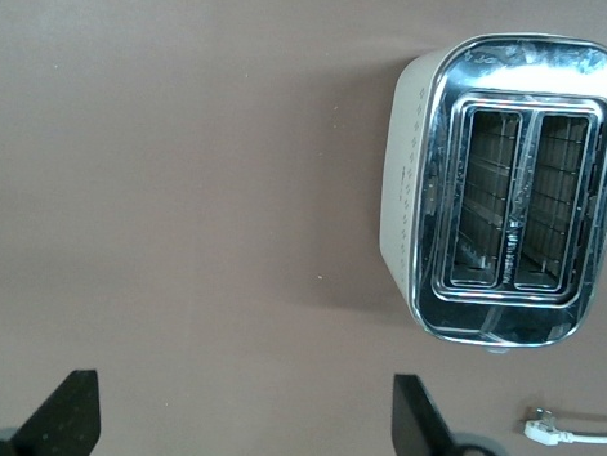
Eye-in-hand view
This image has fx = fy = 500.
how far away is pixel (383,374) from the camera in this shot
Use m.
0.629
I'd like to know the distance between pixel (58,138) and the table near (190,214). Use m.
0.172
Which one is closer to the lens, pixel (138,142) or pixel (355,399), in this image?
pixel (138,142)
Who is nearer to the camera, the table near (190,214) or pixel (507,52)?
pixel (507,52)
